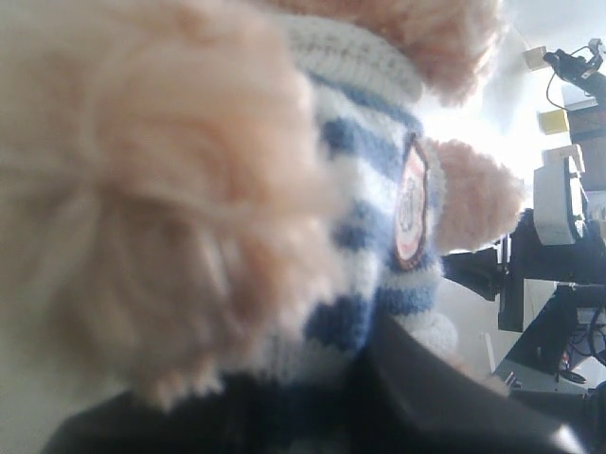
Input: distance camera point (493, 329)
(A) 1069 millimeters (B) 639 millimeters
Output: (B)
Input: From where this photo was taken, how far away is point (533, 325)?
(A) 3108 millimeters (B) 823 millimeters (C) 1599 millimeters
Output: (B)
Input: Let me check the distance from point (493, 329) to point (533, 325).
(A) 237 millimeters (B) 115 millimeters
Output: (A)
